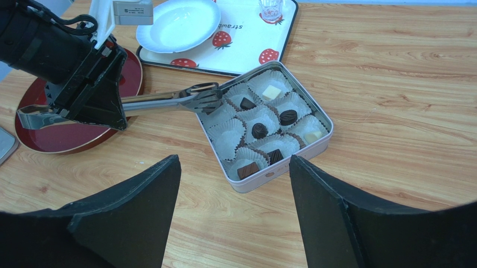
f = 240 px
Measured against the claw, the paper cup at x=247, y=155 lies right.
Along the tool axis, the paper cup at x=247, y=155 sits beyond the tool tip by 14.1 centimeters.
